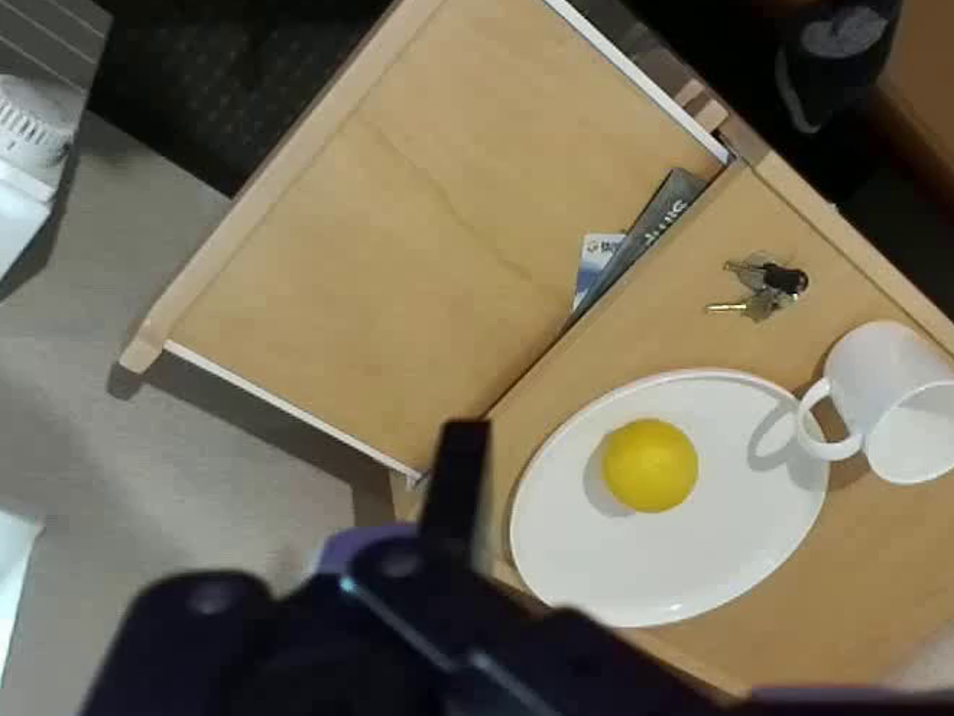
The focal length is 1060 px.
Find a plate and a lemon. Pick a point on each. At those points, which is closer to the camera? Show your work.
Plate: at (720, 540), depth: about 88.2 cm
Lemon: at (648, 463), depth: about 78.0 cm
Comparison: 78.0 < 88.2
Answer: lemon
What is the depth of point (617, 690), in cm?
8.8
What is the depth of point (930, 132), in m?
0.822
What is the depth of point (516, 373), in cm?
80.4
